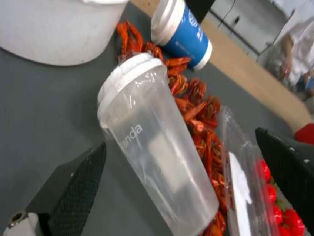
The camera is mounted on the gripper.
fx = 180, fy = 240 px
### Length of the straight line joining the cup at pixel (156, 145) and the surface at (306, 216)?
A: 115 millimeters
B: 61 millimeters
A

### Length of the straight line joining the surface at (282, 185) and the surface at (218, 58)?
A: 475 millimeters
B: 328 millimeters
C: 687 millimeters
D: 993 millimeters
A

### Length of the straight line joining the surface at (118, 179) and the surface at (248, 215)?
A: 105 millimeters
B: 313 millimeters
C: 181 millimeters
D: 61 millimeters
C

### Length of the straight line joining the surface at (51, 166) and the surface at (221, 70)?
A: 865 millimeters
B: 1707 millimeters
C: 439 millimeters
C

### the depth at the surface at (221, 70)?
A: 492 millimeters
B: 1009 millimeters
A

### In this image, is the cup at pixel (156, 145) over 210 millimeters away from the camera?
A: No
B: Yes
A

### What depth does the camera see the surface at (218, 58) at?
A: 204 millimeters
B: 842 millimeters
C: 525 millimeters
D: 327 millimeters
C

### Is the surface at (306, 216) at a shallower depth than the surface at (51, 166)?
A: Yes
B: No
A

